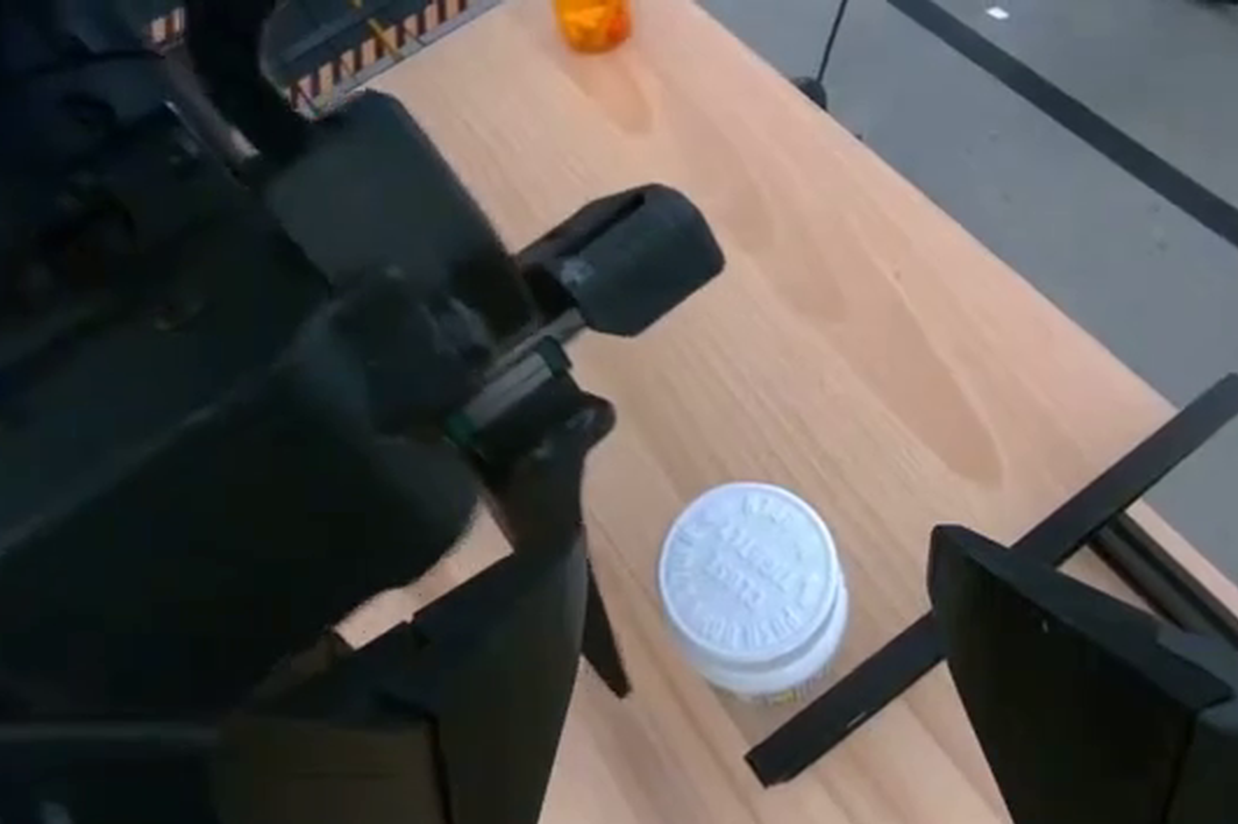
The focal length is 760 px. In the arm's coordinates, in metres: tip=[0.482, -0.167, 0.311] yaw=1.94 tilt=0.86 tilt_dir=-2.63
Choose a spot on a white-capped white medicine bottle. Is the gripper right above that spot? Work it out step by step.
White-capped white medicine bottle: pixel (750, 590)
Where the gripper would land: (793, 653)
Error right in the picture ~ -0.009 m
Error up in the picture ~ 0.015 m
Picture right, in the arm's axes = (cos(yaw), sin(yaw)) = (cos(1.94), sin(1.94)) = (-0.361, 0.933)
Picture up, in the arm's axes = (-sin(yaw), cos(yaw)) = (-0.933, -0.361)
Move = error right * picture right + error up * picture up = -0.009 * (-0.361, 0.933) + 0.015 * (-0.933, -0.361) = (-0.011, -0.014) m
New position = tip + move = (0.482, -0.167) + (-0.011, -0.014) = (0.471, -0.181) m
Length of the move = sqrt((-0.011)**2 + (-0.014)**2) = 0.018 m
Lined up (within 0.02 m)? 0.018 < 0.02, so yes
